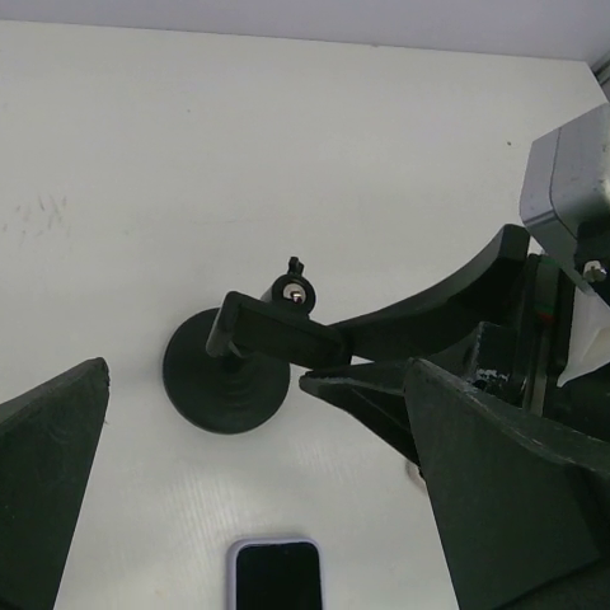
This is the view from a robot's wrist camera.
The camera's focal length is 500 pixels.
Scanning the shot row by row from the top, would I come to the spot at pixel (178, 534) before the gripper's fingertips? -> No.
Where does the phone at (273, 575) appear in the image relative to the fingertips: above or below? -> Below.
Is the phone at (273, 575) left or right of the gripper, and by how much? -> Right: 0.012 m.
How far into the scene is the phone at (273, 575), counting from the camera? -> 0.385 m.
